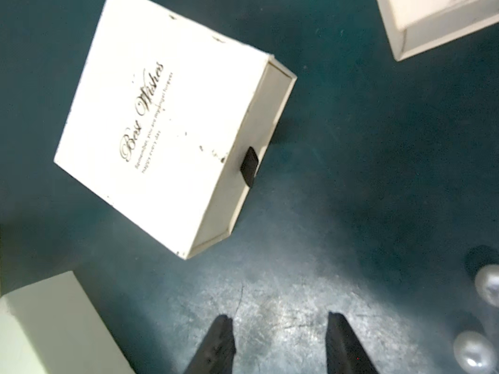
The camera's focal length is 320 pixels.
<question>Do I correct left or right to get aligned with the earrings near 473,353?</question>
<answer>Compared with the jaws, the earrings near 473,353 is off to the right.</answer>
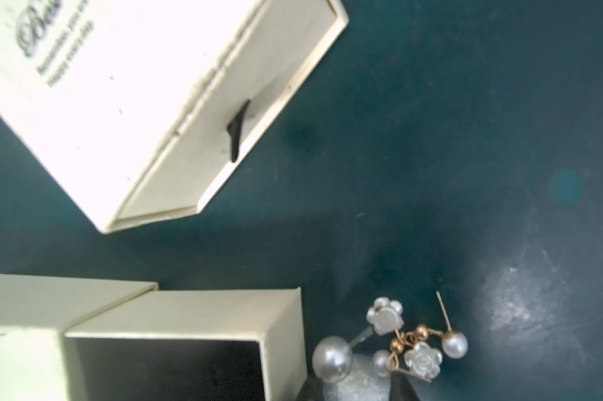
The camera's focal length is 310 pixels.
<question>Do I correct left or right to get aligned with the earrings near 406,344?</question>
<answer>Compared with the jaws, the earrings near 406,344 is off to the right.</answer>
